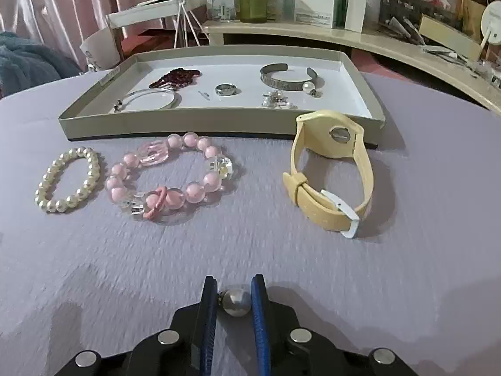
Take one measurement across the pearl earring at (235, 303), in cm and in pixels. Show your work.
Real size ≈ 1.3 cm
Opposite edges: (235, 288), (235, 316)
Size in the image = 316 - 288 = 28 px
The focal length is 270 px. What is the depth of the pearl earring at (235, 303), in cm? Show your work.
Depth = focal length * real size / size in the image = 270 * 1.3 / 28 = 12.5 cm
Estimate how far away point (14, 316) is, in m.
0.119
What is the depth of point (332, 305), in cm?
12.2
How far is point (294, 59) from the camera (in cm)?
30.9
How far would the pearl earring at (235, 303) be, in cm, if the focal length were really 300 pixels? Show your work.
Depth = focal length * real size / size in the image = 300 * 1.3 / 28 = 13.9 cm
